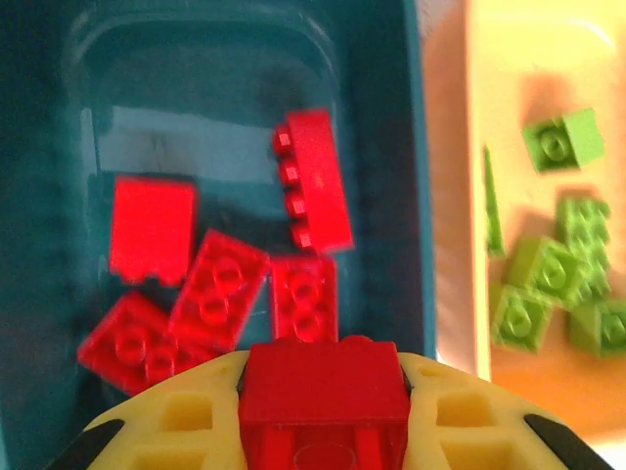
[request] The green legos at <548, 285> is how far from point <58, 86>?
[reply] 10.7 inches
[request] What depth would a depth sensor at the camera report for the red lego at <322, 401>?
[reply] 2.6 inches
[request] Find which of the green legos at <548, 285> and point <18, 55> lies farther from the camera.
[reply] The green legos at <548, 285>
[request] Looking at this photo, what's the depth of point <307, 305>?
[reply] 7.4 inches
